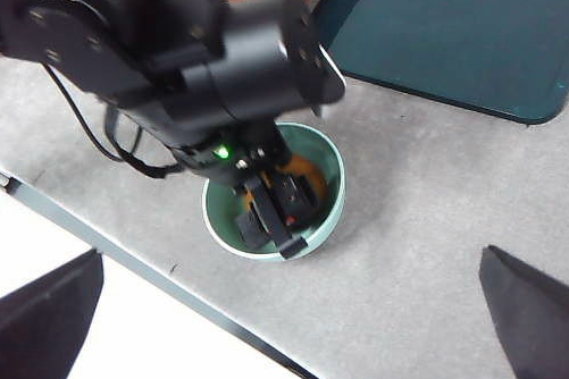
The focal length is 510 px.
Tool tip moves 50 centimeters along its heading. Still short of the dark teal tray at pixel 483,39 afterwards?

No.

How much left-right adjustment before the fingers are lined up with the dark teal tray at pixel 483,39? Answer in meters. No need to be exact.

0.18 to the right

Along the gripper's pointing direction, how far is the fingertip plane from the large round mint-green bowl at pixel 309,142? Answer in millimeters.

297

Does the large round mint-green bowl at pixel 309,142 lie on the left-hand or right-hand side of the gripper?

right

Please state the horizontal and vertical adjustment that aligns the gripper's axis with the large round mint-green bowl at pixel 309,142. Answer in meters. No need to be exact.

0.01 to the right, 0.09 down

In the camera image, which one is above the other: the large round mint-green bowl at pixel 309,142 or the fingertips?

The large round mint-green bowl at pixel 309,142.

